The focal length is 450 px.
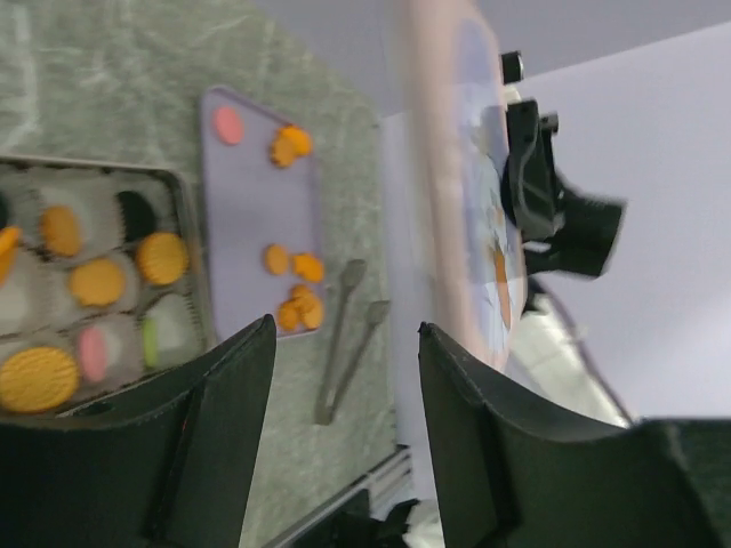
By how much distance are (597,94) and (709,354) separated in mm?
475

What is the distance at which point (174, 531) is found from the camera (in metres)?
0.08

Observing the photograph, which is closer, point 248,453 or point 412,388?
point 248,453

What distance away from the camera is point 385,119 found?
3.222 ft

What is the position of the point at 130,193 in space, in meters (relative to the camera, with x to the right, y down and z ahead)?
(-0.207, -0.074, 0.394)

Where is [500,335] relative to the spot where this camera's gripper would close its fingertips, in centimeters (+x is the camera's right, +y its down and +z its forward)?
(7.1, 1.0, 6.4)

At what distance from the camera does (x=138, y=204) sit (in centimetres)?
40.0

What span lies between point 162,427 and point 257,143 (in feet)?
1.86

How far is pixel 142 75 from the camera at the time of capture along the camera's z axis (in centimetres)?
44.4

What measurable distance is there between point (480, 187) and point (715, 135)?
0.74 metres

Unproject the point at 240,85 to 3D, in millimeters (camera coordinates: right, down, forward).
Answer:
(-159, -247, 573)

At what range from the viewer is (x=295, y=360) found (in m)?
0.62

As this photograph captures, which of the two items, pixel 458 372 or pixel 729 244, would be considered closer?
pixel 458 372

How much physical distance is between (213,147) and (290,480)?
17.10 inches

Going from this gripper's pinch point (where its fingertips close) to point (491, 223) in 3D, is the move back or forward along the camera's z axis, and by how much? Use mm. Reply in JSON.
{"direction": "forward", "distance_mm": 69}

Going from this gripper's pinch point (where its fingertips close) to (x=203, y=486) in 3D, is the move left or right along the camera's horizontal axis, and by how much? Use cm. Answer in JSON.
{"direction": "left", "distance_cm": 2.5}

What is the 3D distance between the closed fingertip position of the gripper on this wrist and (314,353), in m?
0.53

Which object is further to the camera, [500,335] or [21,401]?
[21,401]

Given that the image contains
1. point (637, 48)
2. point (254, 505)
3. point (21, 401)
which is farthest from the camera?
point (637, 48)

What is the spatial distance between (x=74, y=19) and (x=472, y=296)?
0.44 meters

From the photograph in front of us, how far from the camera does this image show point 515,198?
264mm

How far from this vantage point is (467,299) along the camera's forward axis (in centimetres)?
16.6

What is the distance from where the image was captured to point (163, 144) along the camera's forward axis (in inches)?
18.19

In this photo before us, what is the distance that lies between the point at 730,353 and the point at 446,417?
0.81 m

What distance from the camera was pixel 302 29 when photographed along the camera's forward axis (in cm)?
67.5

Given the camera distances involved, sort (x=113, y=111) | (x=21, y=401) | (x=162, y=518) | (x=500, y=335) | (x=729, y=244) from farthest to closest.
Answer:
1. (x=729, y=244)
2. (x=113, y=111)
3. (x=21, y=401)
4. (x=500, y=335)
5. (x=162, y=518)

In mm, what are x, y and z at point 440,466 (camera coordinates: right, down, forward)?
(19, 47, 111)
